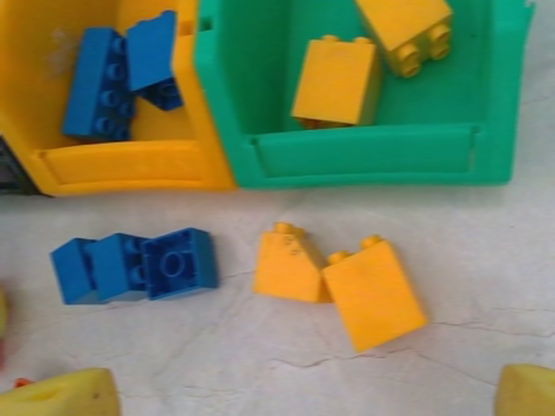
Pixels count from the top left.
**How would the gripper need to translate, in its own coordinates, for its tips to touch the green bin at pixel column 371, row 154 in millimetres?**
29 millimetres right; 5 millimetres up; 124 millimetres forward

